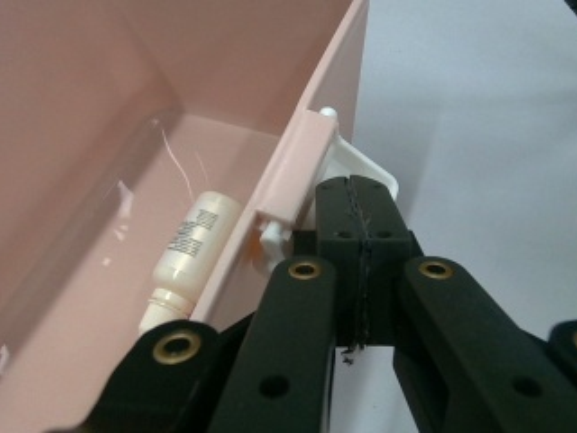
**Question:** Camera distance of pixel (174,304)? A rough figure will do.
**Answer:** 19 cm.

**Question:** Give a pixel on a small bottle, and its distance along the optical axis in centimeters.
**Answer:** (188,251), 19 cm

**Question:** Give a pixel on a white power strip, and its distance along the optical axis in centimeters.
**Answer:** No white power strip in this image.

